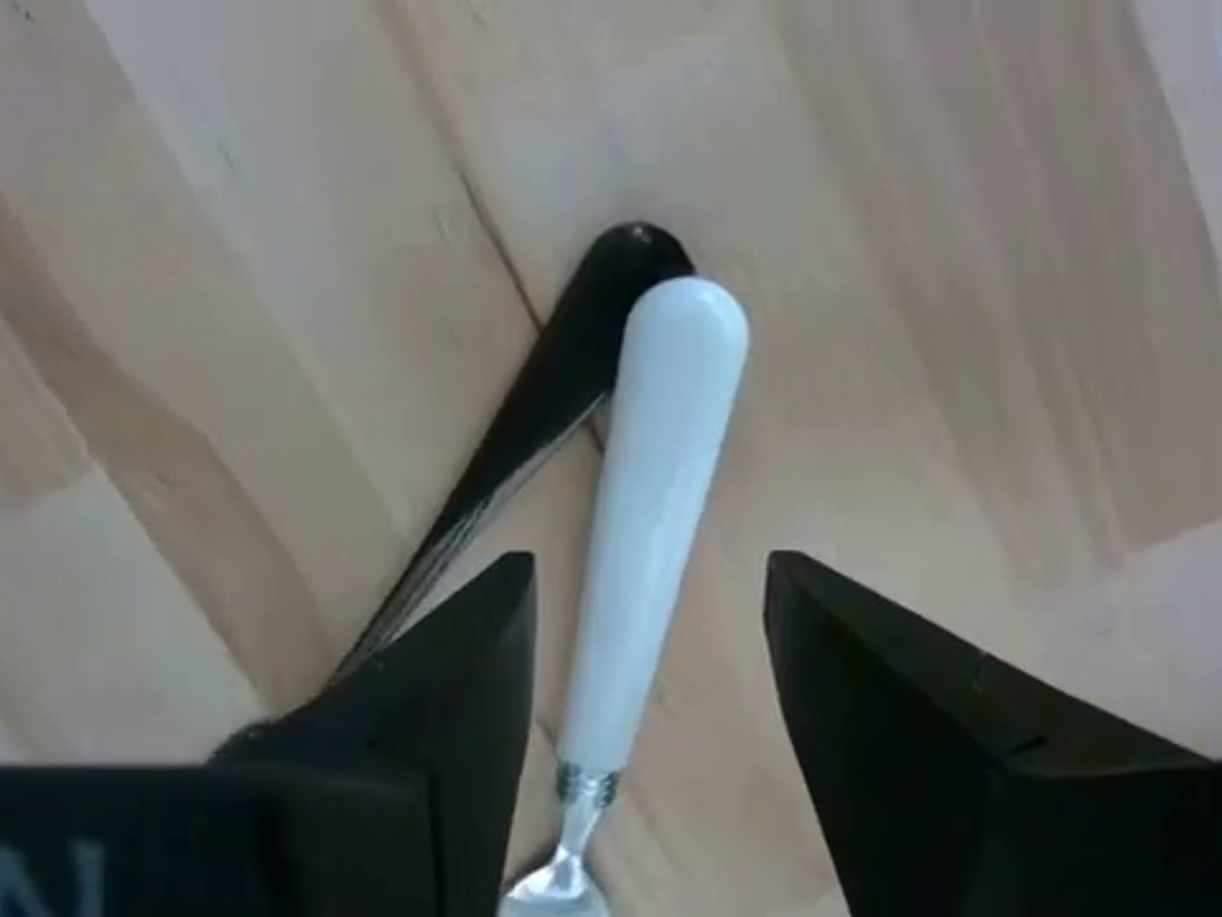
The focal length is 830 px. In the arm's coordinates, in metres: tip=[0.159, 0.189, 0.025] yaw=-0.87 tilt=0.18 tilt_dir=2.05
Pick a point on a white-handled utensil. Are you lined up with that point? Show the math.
White-handled utensil: at (635, 520)
Going straight down, the gripper lands at: (682, 528)
Error right in the image ≈ -0.007 m
Error up in the image ≈ 0.002 m
Image right, in the arm's axes = (cos(yaw), sin(yaw)) = (cos(-0.87), sin(-0.87)) = (0.645, -0.764)
Image up, in the arm's axes = (-sin(yaw), cos(yaw)) = (0.764, 0.645)
Move = error right × image right + error up × image up = -0.007 × (0.645, -0.764) + 0.002 × (0.764, 0.645) = (-0.003, 0.007) m
Goal = tip + move = (0.159, 0.189) + (-0.003, 0.007) = (0.156, 0.196) m
Distance to move = √((-0.003)² + 0.007²) = 0.008 m
Lined up (within 0.02 m)? 0.008 < 0.02, so yes
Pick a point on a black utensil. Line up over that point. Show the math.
Black utensil: at (507, 459)
Going straight down, the gripper lands at: (682, 528)
Error right in the image ≈ -0.029 m
Error up in the image ≈ 0.007 m
Image right, in the arm's axes = (cos(yaw), sin(yaw)) = (cos(-0.87), sin(-0.87)) = (0.645, -0.764)
Image up, in the arm's axes = (-sin(yaw), cos(yaw)) = (0.764, 0.645)
Move = error right × image right + error up × image up = -0.029 × (0.645, -0.764) + 0.007 × (0.764, 0.645) = (-0.013, 0.027) m
Goal = tip + move = (0.159, 0.189) + (-0.013, 0.027) = (0.146, 0.216) m
Distance to move = √((-0.013)² + 0.027²) = 0.030 m
Lined up already (within 0.02 m)? 0.030 ≥ 0.02, so no
